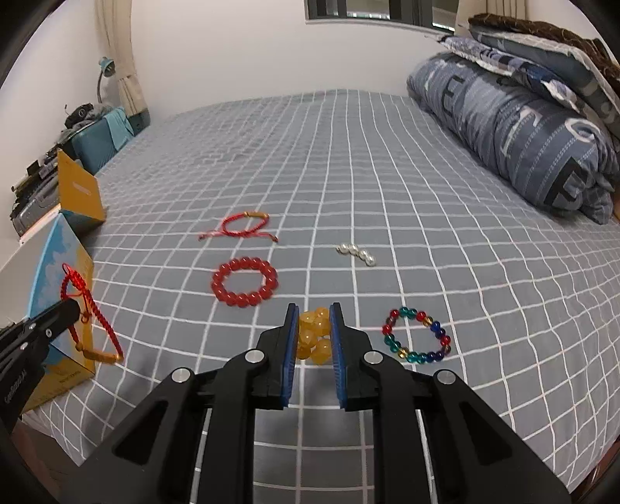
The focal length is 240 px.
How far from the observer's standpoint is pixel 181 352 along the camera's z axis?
0.628ft

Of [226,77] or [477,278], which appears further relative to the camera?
[226,77]

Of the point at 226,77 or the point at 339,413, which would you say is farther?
the point at 226,77

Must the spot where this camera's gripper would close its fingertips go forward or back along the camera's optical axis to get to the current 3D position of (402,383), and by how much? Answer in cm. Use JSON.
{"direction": "back", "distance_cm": 6.8}

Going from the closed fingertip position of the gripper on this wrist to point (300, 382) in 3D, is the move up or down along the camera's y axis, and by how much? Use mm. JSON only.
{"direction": "down", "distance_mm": 71}

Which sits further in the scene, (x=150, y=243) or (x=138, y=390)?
(x=150, y=243)

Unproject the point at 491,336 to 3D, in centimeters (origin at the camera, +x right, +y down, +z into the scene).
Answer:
(17.6, 8.5, 18.3)

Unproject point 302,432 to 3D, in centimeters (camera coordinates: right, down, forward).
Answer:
(-1.1, 13.8, 14.6)

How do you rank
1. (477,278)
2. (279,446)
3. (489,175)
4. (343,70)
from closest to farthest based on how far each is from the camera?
(279,446), (477,278), (489,175), (343,70)

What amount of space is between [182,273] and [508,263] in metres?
0.421

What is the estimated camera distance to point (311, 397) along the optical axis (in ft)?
0.548

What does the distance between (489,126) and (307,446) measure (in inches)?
26.50

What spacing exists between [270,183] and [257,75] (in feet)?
2.762

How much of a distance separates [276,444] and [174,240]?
1.003 ft

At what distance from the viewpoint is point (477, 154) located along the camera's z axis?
0.523m

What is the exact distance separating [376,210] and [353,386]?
0.308 m

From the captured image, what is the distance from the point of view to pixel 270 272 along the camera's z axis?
0.254 m

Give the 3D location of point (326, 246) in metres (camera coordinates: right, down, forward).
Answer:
(0.012, -0.007, 0.289)

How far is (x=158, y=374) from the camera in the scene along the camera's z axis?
0.171 meters

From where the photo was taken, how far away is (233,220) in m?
0.344

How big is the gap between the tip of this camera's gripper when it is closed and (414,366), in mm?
117

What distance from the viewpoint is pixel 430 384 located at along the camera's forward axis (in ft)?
0.207

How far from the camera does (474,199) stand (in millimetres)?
364

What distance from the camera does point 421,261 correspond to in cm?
26.2

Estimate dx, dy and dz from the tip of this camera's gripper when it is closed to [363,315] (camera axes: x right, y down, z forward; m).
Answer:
(0.044, 0.023, 0.090)

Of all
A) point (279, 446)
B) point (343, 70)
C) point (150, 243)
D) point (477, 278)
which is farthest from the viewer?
point (343, 70)

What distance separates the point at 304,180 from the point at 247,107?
0.712 m
